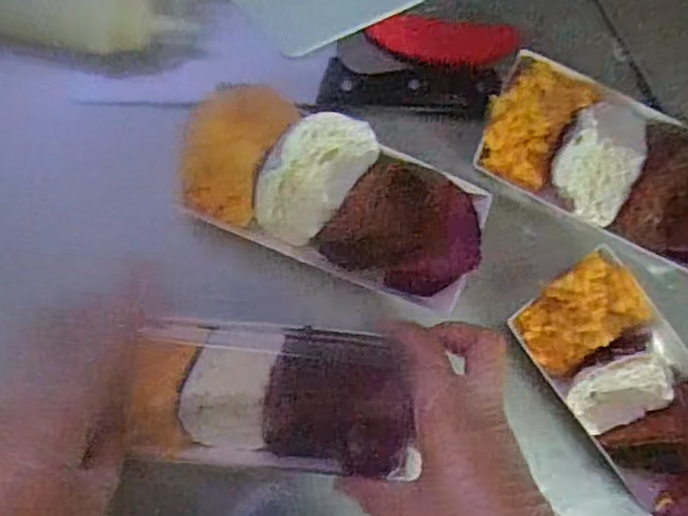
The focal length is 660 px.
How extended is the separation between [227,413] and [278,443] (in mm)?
37

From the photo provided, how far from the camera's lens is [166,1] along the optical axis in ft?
1.358

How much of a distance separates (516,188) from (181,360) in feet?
0.782

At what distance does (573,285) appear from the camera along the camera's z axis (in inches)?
17.19

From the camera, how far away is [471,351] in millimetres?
392

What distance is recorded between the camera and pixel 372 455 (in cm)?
39.7

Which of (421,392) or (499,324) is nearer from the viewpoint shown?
(421,392)

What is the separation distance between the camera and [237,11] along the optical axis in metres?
0.432

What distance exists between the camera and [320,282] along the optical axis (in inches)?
17.62

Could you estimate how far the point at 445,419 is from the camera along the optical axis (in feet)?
1.160

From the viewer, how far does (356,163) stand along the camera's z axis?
1.360ft

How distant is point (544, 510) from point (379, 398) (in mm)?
111

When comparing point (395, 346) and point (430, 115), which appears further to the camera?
point (430, 115)

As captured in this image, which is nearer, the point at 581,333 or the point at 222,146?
the point at 222,146

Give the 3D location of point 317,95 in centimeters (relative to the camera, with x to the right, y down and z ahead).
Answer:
(-1.8, -10.8, 43.7)

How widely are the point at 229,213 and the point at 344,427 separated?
151 mm

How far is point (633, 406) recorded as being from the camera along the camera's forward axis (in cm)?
45.7

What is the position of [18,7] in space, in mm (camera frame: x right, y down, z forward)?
(-197, -152, 393)

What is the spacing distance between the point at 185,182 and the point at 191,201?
0.045 feet

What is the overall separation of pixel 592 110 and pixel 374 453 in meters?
0.255

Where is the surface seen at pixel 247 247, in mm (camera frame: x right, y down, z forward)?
(-64, -7, 435)
